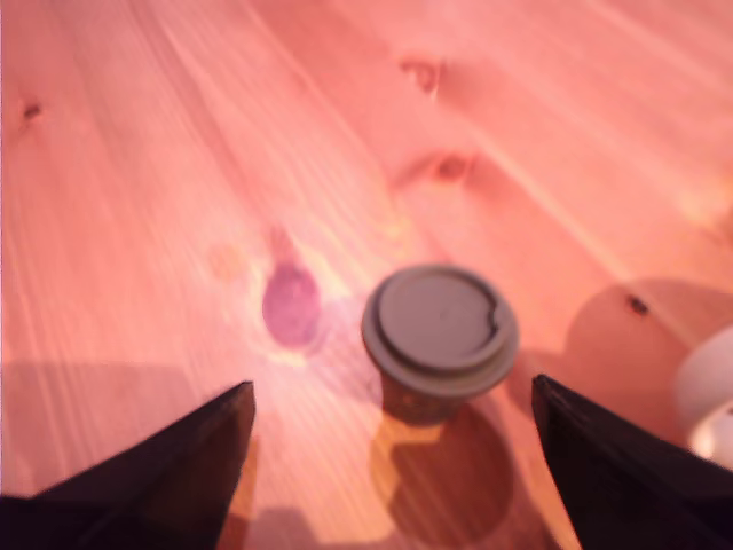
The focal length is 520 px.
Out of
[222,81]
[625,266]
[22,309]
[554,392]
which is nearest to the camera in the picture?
[554,392]

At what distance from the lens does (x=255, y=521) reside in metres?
0.127

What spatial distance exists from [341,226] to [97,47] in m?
0.166

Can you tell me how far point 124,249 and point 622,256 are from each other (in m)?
0.174

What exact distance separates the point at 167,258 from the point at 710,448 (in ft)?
0.530

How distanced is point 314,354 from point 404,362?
50mm

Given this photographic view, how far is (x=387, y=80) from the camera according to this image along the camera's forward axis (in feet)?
0.810

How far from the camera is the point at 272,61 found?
0.253m

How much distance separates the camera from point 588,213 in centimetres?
19.8

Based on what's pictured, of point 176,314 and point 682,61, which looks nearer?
point 176,314

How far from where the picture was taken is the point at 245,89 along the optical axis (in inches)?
9.32

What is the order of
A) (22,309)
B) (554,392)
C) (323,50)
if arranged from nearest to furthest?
(554,392)
(22,309)
(323,50)

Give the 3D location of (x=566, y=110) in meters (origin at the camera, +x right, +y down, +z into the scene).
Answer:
(0.091, -0.078, 0.240)

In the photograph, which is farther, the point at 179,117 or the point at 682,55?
the point at 682,55

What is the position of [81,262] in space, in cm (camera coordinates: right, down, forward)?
(-9.5, -0.5, 17.2)

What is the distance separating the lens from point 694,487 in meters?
0.076

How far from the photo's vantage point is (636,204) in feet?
0.665

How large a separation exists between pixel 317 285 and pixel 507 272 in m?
0.066

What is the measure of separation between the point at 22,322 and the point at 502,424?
0.145 m

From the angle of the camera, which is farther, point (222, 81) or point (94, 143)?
point (222, 81)

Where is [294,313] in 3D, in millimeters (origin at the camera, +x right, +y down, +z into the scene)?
(-24, 11, 164)

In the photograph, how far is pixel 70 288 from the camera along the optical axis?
0.544ft

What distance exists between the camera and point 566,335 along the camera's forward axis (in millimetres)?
164
